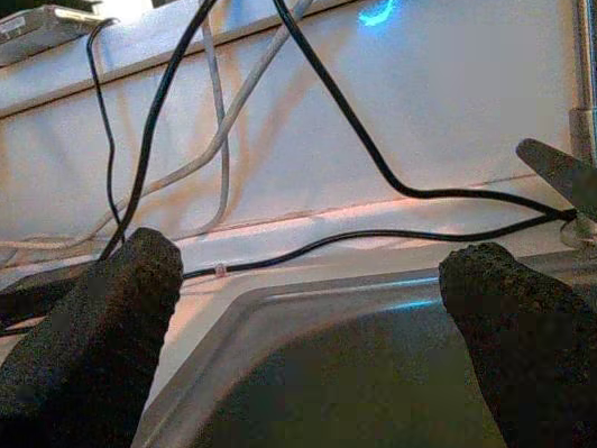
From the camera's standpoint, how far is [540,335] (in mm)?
73

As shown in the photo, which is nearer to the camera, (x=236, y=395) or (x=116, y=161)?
(x=236, y=395)

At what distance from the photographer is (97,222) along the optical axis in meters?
0.435

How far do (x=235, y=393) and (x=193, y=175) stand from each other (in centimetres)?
21.8

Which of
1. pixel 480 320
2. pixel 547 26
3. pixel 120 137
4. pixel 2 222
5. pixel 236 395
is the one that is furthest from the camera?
pixel 2 222

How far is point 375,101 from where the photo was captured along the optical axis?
35.2cm

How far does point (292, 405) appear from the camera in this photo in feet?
0.913

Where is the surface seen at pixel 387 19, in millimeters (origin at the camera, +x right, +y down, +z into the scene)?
(65, -150, 330)

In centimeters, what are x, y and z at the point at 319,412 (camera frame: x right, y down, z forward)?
(1.3, 12.0, 28.6)

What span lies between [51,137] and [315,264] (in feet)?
0.981

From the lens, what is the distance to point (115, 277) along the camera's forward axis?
79mm

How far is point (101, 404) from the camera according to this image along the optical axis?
0.066m

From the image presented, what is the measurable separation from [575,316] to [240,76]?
13.15 inches

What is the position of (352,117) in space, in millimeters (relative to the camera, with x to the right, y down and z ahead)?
(34, -68, 288)

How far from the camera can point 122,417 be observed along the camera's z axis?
7.1 centimetres

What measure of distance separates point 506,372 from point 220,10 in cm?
33.7

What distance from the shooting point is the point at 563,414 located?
0.219 feet

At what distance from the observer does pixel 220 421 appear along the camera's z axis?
242 millimetres

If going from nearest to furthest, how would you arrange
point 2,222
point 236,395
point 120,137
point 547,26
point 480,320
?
1. point 480,320
2. point 236,395
3. point 547,26
4. point 120,137
5. point 2,222

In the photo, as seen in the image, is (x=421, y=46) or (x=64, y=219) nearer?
(x=421, y=46)

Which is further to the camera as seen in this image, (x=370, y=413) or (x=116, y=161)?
(x=116, y=161)

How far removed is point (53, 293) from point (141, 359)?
0.411m

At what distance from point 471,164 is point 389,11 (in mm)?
131
